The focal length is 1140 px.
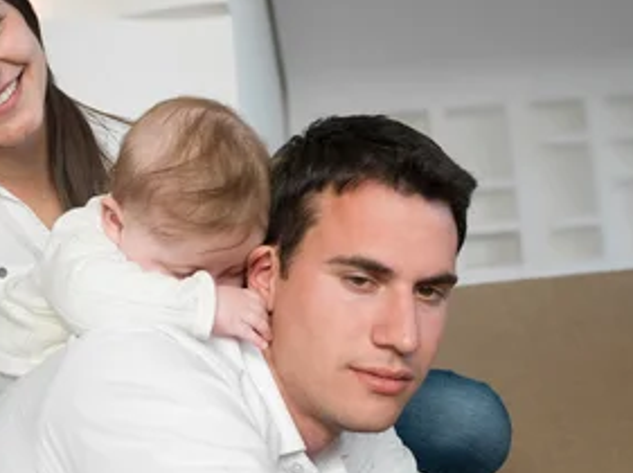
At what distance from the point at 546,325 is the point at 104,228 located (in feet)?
3.14

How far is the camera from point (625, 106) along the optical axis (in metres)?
5.84

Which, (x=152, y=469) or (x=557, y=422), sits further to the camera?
(x=557, y=422)

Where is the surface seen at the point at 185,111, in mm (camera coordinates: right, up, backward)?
(-127, 121, -1098)

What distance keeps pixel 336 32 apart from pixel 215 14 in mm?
2596

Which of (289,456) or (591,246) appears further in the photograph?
(591,246)

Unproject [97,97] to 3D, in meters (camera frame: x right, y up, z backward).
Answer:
(-0.53, 0.33, -2.72)

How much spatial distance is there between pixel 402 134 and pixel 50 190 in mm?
581

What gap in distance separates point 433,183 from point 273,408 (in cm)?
24

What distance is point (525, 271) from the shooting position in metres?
5.54

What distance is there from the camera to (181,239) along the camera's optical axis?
1074 millimetres

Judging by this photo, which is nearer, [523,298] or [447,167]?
[447,167]

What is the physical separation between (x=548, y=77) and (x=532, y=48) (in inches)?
8.7

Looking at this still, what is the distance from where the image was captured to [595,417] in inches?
69.4

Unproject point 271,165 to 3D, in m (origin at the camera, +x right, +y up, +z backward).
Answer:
(-0.05, 0.07, -1.13)

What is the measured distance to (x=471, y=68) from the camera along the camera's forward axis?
5.65m

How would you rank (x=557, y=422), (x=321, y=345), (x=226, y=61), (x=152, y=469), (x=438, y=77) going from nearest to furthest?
(x=152, y=469)
(x=321, y=345)
(x=557, y=422)
(x=226, y=61)
(x=438, y=77)

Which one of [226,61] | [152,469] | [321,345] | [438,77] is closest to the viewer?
[152,469]

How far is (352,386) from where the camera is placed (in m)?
0.95

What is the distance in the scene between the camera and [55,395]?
0.87 meters

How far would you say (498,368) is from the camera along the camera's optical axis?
182 centimetres

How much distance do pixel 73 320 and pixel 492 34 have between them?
15.3ft

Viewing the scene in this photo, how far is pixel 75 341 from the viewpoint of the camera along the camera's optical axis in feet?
2.97
